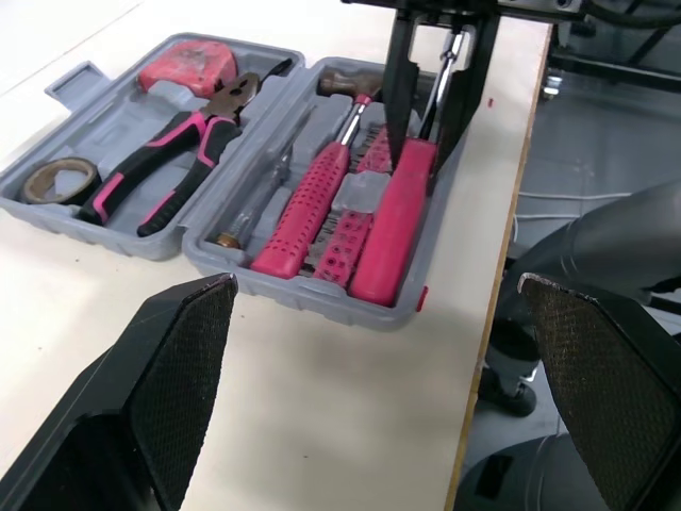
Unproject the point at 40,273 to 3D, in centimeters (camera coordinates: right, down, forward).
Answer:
(-15.5, 1.0, 21.3)

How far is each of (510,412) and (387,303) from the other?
785 mm

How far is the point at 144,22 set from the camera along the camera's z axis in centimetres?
39.1

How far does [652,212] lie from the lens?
14.16 inches

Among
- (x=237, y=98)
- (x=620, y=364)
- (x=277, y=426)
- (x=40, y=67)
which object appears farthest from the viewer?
(x=40, y=67)

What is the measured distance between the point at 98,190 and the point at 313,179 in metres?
0.121

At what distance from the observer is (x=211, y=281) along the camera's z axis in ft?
0.284

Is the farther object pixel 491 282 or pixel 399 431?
pixel 491 282

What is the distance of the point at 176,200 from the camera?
22.8cm

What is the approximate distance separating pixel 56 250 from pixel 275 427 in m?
0.153

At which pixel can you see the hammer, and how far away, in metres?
(313, 197), 0.228 metres

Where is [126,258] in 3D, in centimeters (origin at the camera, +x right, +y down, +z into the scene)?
(-11.4, 0.2, 21.9)

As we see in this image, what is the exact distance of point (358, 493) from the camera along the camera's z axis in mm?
161

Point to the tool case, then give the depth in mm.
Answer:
(309, 293), 189 mm

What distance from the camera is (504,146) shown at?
0.281m

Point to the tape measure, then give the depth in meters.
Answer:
(190, 66), 0.304 meters

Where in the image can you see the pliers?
(163, 151)

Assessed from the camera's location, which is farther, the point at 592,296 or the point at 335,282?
the point at 335,282

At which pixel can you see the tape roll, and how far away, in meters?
[60,179], 0.246 meters

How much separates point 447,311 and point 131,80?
10.80 inches

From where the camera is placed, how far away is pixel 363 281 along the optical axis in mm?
196

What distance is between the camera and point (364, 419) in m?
0.177
